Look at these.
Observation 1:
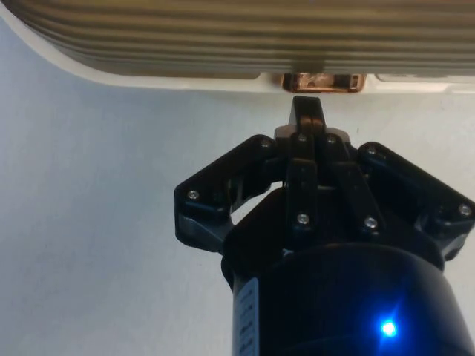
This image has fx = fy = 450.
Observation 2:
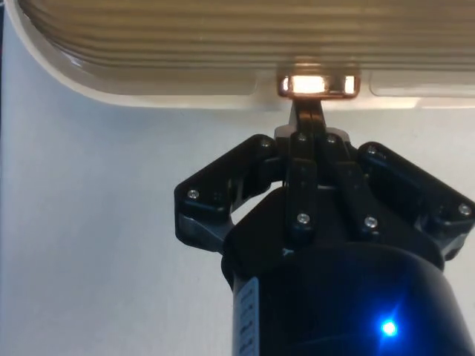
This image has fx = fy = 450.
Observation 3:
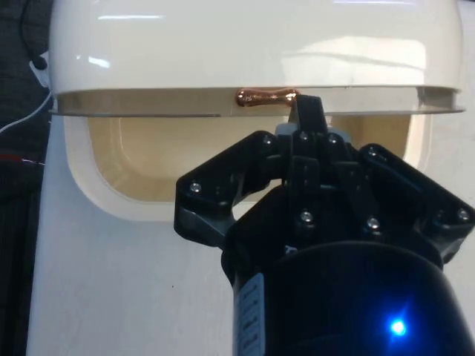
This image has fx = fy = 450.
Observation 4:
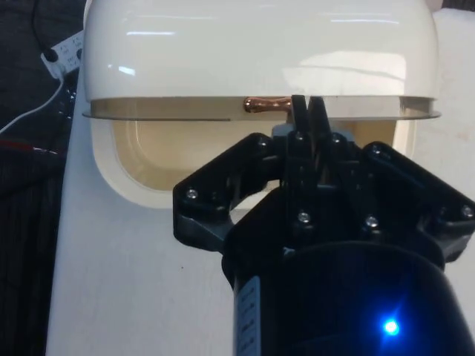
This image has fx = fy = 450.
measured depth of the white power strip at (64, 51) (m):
1.343
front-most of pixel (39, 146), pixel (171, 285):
pixel (171, 285)
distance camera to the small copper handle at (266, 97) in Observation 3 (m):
0.300
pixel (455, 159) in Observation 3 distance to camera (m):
0.598
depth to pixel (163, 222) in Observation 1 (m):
0.453
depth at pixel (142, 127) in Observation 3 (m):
0.576
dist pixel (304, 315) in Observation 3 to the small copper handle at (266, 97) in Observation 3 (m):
0.212
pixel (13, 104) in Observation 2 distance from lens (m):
0.449
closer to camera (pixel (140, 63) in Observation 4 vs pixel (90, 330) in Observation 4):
pixel (140, 63) in Observation 4
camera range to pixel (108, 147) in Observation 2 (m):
0.462
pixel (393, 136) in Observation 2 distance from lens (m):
0.455
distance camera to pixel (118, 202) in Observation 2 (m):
0.481
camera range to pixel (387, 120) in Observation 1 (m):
0.411
